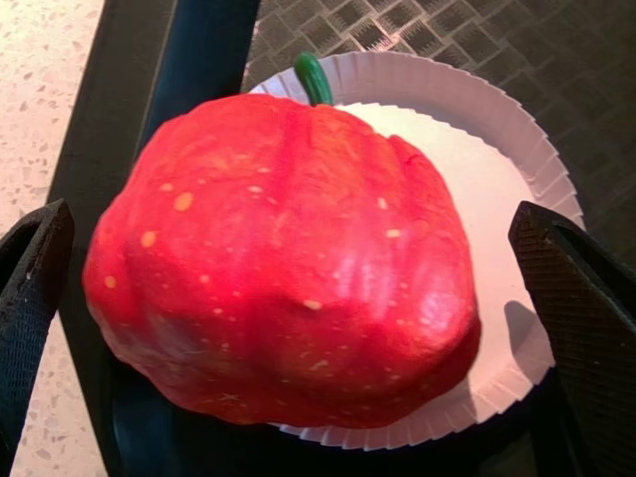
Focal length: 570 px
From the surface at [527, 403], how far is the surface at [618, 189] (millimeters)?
69 mm

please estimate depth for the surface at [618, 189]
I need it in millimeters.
183 mm

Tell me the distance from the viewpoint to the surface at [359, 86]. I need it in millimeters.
186 mm

